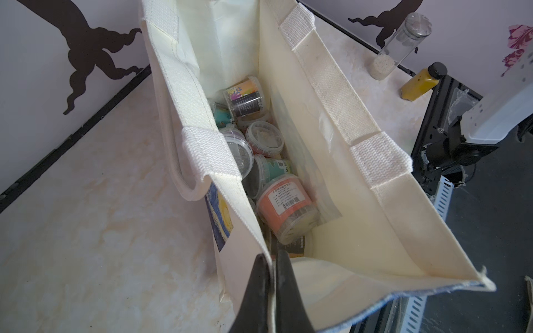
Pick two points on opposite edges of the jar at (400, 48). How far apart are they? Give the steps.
Physical size ≈ 6.1 cm
Opposite edges: (390, 38), (407, 55)
Apparent size = sqrt((407 - 390)^2 + (55 - 38)^2) = 24 px
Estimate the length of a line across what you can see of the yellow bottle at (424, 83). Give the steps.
Physical size ≈ 5.3 cm
Opposite edges: (417, 73), (429, 89)
Apparent size = sqrt((429 - 417)^2 + (89 - 73)^2) = 20 px
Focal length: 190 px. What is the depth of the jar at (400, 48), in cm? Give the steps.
Depth = focal length * physical size / apparent size = 190 * 6.1 / 24 = 48.3 cm
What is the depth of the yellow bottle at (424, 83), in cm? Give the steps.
Depth = focal length * physical size / apparent size = 190 * 5.3 / 20 = 50.4 cm
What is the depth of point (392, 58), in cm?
53.6
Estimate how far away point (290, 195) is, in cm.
27.4
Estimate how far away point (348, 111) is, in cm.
18.5
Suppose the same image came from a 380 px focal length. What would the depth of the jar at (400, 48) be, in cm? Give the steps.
Depth = focal length * physical size / apparent size = 380 * 6.1 / 24 = 96.6 cm
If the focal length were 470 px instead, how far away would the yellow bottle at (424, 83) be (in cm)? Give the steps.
Depth = focal length * physical size / apparent size = 470 * 5.3 / 20 = 124.5 cm
